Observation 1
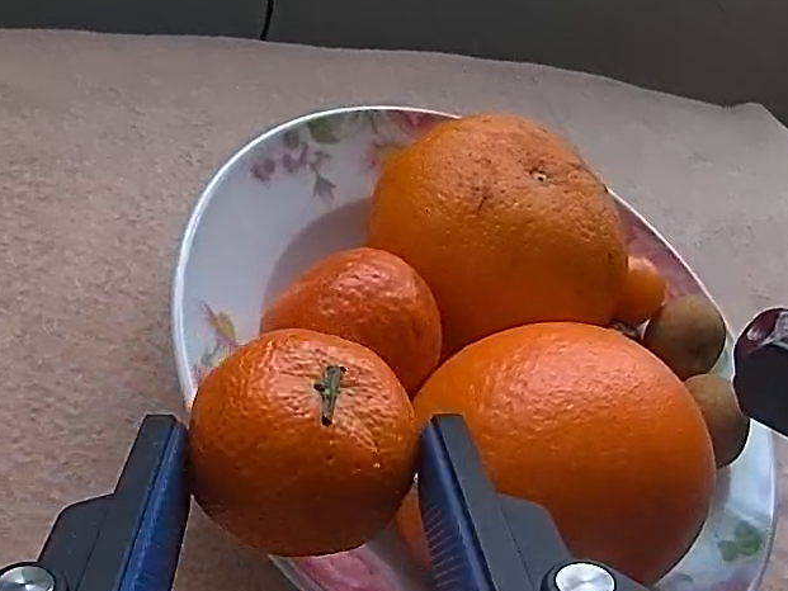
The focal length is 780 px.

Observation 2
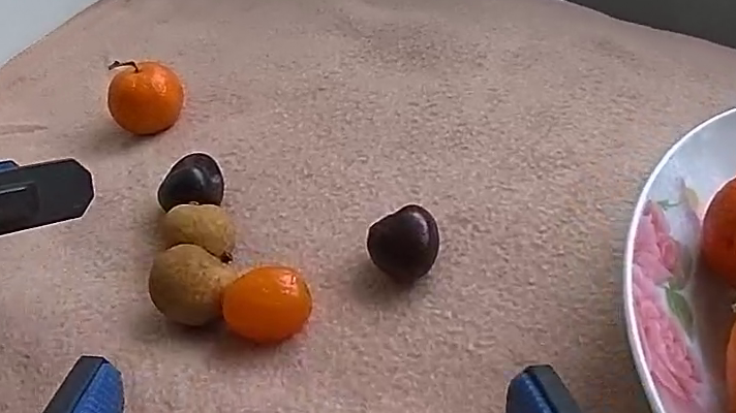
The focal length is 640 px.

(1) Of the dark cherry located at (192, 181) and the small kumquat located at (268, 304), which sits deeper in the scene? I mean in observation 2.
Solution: The dark cherry
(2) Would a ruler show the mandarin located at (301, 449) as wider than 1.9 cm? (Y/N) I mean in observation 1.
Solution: Y
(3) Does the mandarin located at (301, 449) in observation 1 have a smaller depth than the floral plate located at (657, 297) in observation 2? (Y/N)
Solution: Y
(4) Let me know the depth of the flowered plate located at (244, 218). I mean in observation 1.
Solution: 19.5 cm
